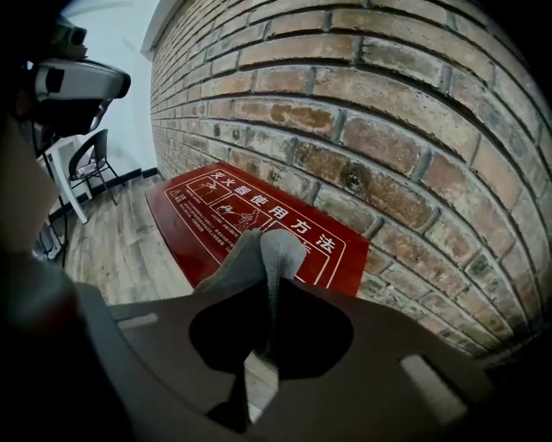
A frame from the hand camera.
> Which is the far one, the surface at <291, 161> or the grey cloth near <265, 253>?
surface at <291, 161>
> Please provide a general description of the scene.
The photograph shows an indoor space with a brick wall on the right and a wood-look floor on the left. A red surface bearing white Chinese text and illustrations stands against the wall, with a grey fabric item held in front of it by a gripper. A black chair and a white table are visible in the background.
> Let me know the depth of the surface at <164, 148>. Use m.
0.746
> The surface at <291, 161> is how far from the surface at <164, 148>, in m?
1.116
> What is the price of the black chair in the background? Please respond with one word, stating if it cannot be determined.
Unknown
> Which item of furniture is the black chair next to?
A white table
> Give the depth of the surface at <262, 268> relative to the camera. Use m.
0.098
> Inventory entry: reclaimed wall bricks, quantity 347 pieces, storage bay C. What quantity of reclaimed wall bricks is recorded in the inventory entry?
347 pieces
